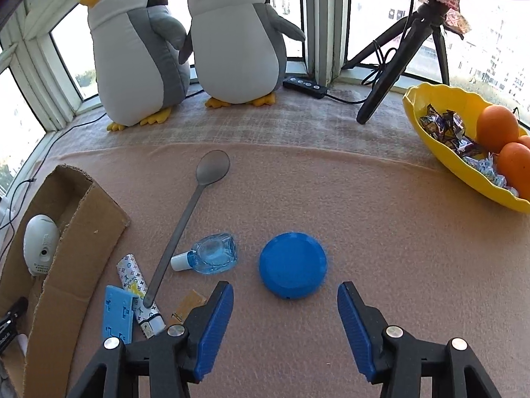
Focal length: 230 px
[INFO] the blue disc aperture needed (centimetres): 4.8
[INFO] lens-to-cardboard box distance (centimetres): 15.2
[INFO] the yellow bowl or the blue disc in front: blue disc
